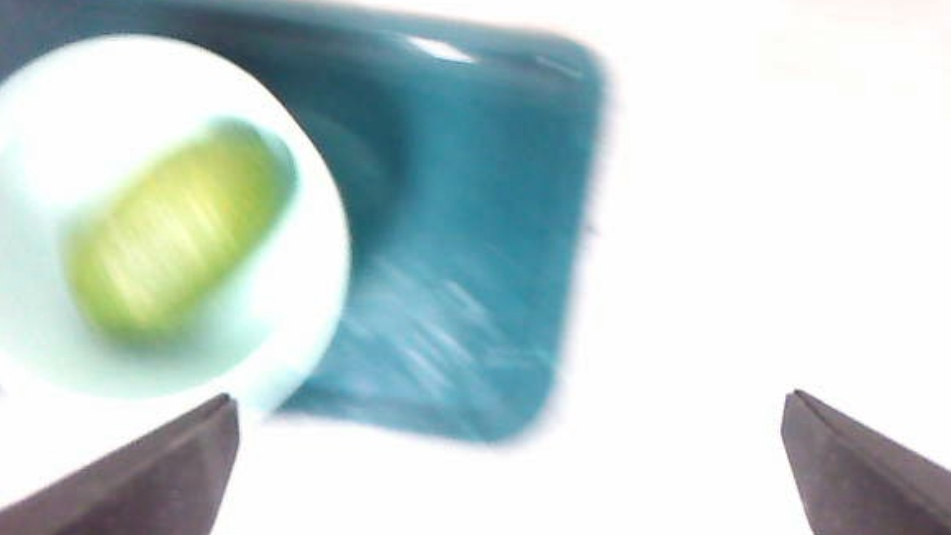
Measured left/right from the fingertips, the bowl at <38, 322> sits 6.1 inches to the left.
In the pointing direction, the distance still to close between the jaws and the bowl at <38, 322> is 4.4 inches.
